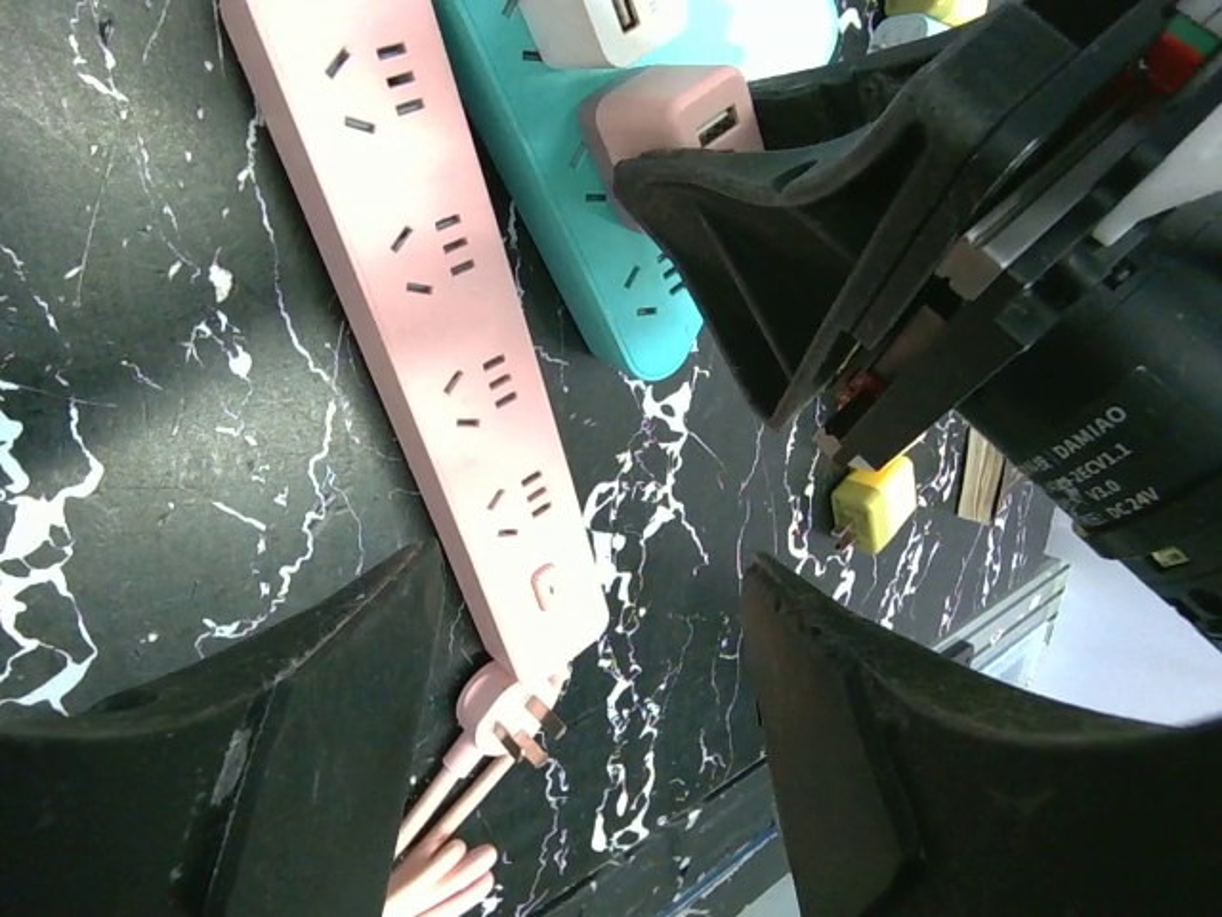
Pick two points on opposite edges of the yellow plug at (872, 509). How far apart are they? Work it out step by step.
Real size ≈ 4.9 cm
Edges: (834, 522), (914, 496)
Size in the image = √((914 − 834)² + (522 − 496)²) = 84 px
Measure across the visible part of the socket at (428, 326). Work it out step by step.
Real size ≈ 4.6 cm
Edges: (364, 353), (514, 291)
Size in the image = √((514 − 364)² + (353 − 291)²) = 162 px
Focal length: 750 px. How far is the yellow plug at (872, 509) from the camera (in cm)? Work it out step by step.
Distance from the camera = focal length × real size / size in the image = 750 × 4.9 / 84 = 43.8 cm
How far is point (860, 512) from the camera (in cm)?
40.5
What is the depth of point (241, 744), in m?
0.067
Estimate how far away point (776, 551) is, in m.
0.400
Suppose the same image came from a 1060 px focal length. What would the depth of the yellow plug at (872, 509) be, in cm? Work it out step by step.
Distance from the camera = focal length × real size / size in the image = 1060 × 4.9 / 84 = 61.8 cm
